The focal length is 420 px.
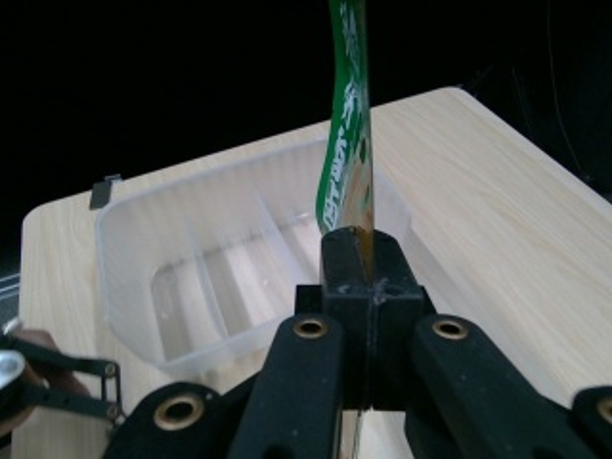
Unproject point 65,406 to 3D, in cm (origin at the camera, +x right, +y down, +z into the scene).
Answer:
(-12.8, 9.4, 22.3)

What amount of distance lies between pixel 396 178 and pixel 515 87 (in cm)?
103.2

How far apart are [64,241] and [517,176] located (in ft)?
1.689

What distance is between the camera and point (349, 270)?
0.087 meters

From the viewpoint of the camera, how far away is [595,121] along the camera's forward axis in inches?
48.01

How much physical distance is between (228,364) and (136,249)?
0.447 feet

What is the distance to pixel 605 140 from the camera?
1.231m

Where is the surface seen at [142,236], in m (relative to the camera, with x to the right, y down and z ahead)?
(-0.149, 0.006, 0.383)

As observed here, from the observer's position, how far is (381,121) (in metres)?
0.568

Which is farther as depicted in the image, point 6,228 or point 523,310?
point 6,228

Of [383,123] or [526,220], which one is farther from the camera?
[383,123]

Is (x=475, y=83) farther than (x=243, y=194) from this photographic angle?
Yes

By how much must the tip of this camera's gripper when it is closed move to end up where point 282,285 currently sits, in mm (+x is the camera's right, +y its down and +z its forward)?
(-33, 47, 285)

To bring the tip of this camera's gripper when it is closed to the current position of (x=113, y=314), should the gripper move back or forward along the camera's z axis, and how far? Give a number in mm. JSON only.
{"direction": "forward", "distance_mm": 180}

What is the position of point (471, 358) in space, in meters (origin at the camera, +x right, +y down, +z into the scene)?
(0.025, 0.019, 0.061)

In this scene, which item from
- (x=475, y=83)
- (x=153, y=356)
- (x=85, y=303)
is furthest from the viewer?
(x=475, y=83)

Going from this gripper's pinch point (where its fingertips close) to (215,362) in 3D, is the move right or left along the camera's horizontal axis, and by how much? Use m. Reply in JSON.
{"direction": "left", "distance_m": 0.082}

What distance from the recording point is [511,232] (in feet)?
1.403

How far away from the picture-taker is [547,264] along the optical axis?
0.399 metres

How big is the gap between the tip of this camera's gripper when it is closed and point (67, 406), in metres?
0.198

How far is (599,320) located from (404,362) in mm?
372

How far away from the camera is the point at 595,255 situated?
0.405 meters

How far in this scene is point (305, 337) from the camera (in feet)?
0.223

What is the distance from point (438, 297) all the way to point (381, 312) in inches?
12.93

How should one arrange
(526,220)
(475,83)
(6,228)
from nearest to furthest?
(526,220) < (6,228) < (475,83)

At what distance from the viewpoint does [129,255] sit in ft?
1.239

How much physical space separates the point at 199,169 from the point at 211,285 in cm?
18.2
